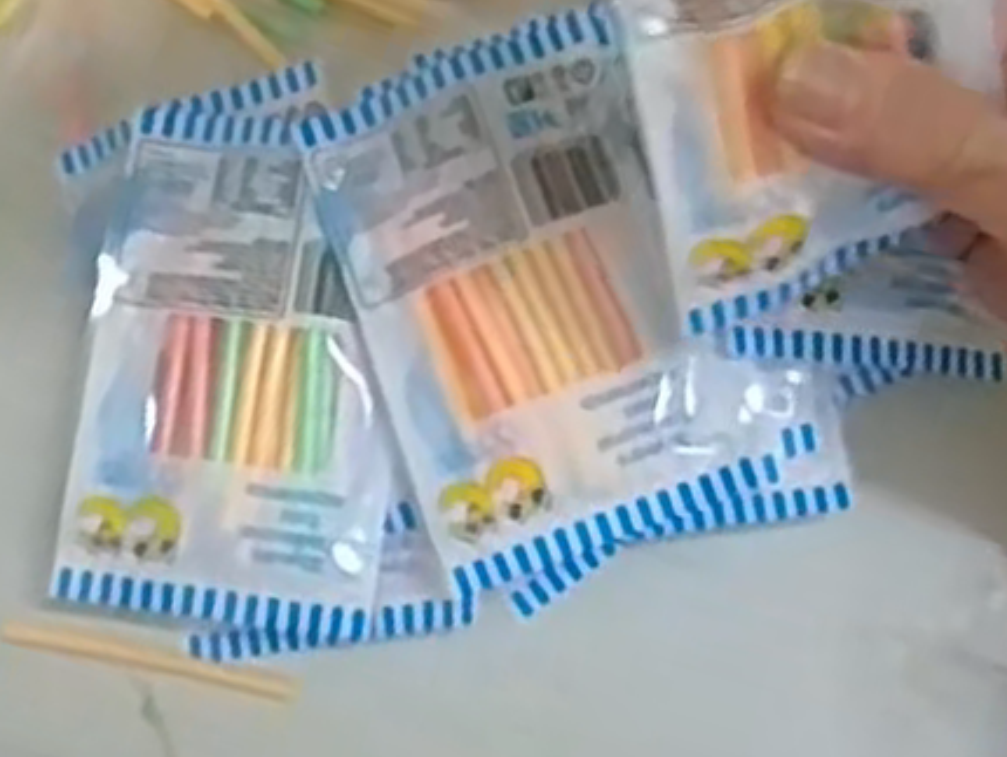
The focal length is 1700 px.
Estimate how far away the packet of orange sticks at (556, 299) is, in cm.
35.0
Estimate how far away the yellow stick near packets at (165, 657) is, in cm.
36.2
